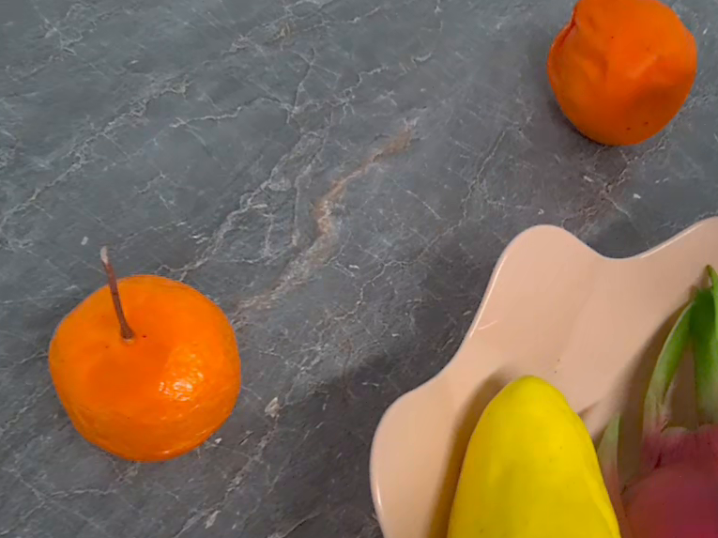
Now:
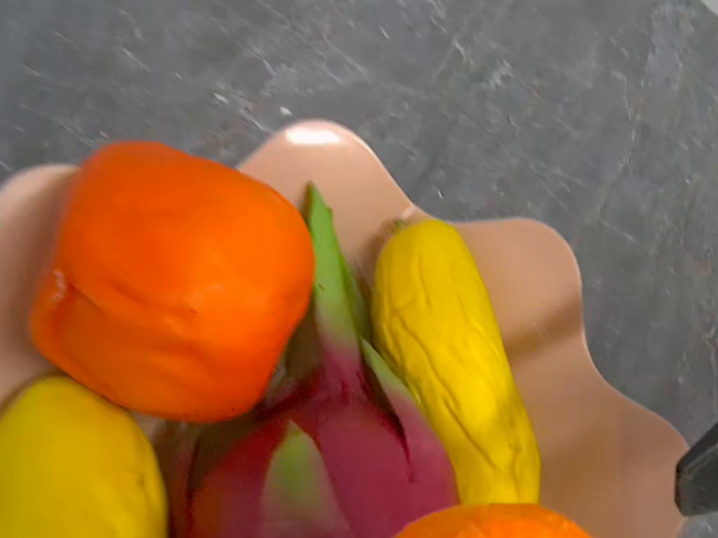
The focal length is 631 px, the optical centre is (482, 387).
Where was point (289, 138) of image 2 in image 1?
[702, 226]
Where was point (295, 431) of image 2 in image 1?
out of view
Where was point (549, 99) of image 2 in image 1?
out of view
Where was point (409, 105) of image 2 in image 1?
out of view
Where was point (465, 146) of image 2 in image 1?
out of view
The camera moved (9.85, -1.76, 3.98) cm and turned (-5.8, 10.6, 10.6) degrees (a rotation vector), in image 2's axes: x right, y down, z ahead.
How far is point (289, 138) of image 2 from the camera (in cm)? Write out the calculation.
In image 1: (702, 226)
Lens distortion: small, but non-square pixels can throw off triangulation
Depth by eye ≈ 23.1 cm
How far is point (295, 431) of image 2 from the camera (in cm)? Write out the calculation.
In image 1: out of view, so can't triangulate
Depth by eye ≈ 17.5 cm
